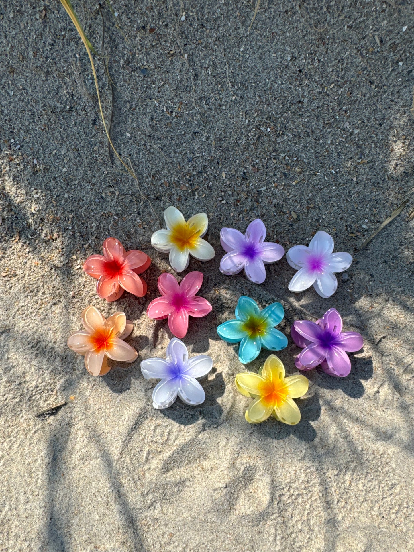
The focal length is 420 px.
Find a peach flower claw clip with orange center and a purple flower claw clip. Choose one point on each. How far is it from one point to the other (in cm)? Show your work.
Peach flower claw clip with orange center: pixel (102, 340), depth ≈ 46.5 cm
Purple flower claw clip: pixel (325, 344), depth ≈ 46.1 cm
Offset across the image ≈ 24.8 cm
Depth offset = 46.5 - 46.1 = 0.4 cm
Distance = √(offset across the image² + depth offset²) = √(24.8² + 0.4²) = 24.8 cm
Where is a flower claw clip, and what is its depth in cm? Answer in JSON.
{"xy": [177, 376], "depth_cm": 45.2}
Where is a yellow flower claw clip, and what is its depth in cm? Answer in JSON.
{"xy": [272, 392], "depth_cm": 45.1}
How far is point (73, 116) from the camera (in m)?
0.474
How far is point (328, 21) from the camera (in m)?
0.449
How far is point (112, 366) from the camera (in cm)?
48.2
